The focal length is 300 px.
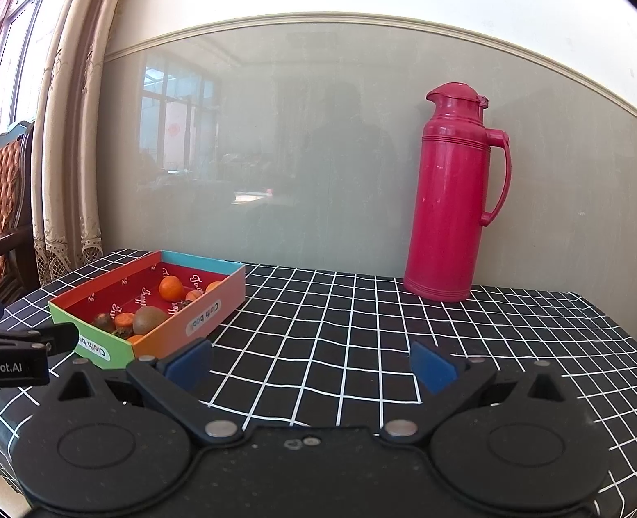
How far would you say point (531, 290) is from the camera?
0.565m

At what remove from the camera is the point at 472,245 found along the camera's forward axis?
481mm

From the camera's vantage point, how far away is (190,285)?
469mm

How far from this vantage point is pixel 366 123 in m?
0.557

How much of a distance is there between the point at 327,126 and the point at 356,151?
0.077 meters

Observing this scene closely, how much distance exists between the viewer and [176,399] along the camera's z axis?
62mm

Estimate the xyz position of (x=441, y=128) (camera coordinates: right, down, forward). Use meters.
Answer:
(0.202, -0.215, 0.444)

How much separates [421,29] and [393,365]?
629mm

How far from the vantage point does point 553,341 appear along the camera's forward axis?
0.362m

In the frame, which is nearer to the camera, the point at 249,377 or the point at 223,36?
the point at 249,377

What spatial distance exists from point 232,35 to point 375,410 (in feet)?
2.422

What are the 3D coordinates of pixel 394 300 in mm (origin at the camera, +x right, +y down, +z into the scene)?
(126, 67, 495)

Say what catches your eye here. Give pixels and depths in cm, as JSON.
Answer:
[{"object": "box", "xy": [204, 314], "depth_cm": 33.5}, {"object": "red flask", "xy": [454, 195], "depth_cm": 46.1}, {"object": "checked cloth", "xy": [360, 339], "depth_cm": 37.5}, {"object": "kiwi", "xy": [149, 319], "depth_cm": 28.9}]

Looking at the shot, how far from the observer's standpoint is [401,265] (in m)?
0.621

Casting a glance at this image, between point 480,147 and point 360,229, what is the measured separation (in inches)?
11.30

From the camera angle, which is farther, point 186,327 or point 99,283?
point 99,283

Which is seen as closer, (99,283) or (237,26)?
(99,283)

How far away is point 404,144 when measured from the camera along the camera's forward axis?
0.557m
